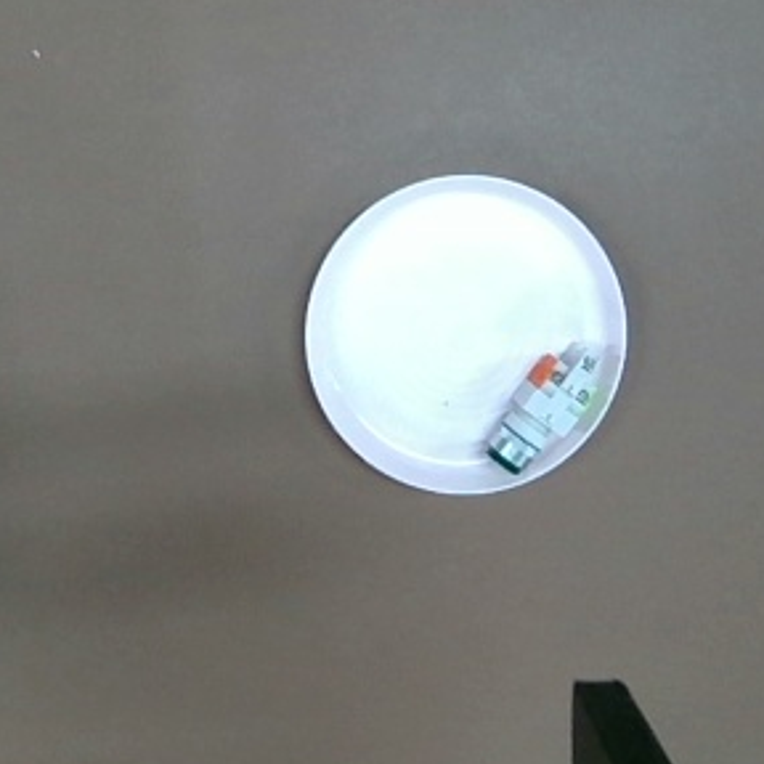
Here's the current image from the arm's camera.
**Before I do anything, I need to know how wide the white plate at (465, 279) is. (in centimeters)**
around 19 centimetres

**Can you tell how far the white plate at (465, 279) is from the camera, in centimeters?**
around 60 centimetres

